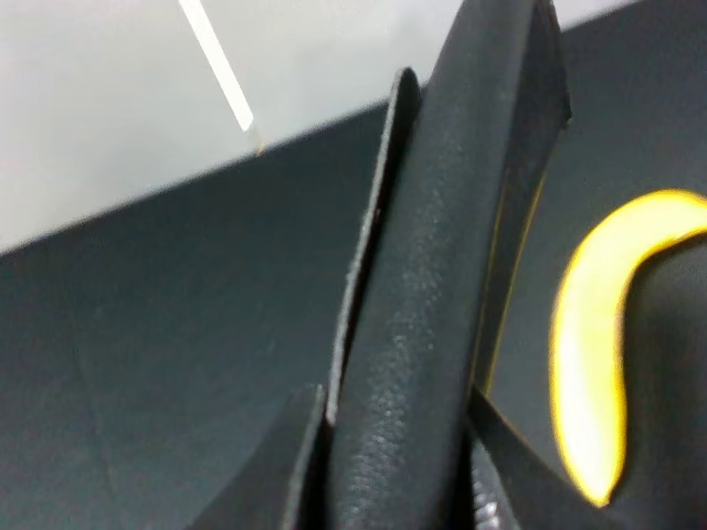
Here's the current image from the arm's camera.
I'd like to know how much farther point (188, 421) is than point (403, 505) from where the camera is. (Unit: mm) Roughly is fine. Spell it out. two hundred ninety millimetres
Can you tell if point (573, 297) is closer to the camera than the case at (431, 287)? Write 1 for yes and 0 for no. 0
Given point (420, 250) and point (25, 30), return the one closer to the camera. point (420, 250)
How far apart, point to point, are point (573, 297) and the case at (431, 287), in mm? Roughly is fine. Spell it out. two hundred seventy-six millimetres
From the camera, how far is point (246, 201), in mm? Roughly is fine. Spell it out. four hundred thirty-four millimetres
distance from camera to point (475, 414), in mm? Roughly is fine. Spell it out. one hundred eight millimetres
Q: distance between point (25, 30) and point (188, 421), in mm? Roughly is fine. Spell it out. two hundred thirty-four millimetres
